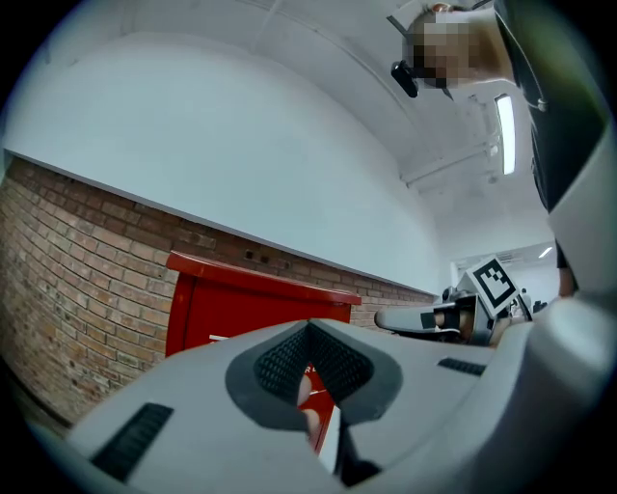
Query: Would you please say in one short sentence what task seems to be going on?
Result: A person seems to be using hand-held grippers to handle something in front of a red piece of furniture, though the exact task isn't clear.
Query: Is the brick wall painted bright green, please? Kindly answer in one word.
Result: No
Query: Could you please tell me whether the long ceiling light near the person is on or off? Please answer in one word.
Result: On
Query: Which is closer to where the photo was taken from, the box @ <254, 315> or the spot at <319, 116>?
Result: box @ <254, 315>
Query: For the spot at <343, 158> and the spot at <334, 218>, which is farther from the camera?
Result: spot at <343, 158>
